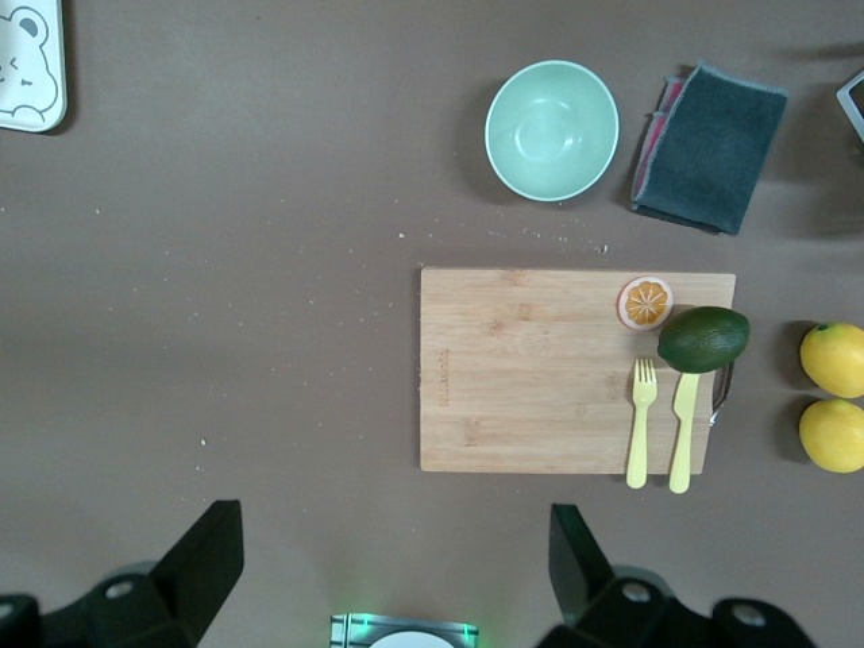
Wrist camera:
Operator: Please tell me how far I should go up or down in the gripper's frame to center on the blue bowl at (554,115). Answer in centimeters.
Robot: up 22.1 centimeters
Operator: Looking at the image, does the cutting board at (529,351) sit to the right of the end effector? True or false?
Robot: true
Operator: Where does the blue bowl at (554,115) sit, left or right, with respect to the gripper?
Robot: right
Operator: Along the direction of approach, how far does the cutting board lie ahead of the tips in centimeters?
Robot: 40.1 centimeters
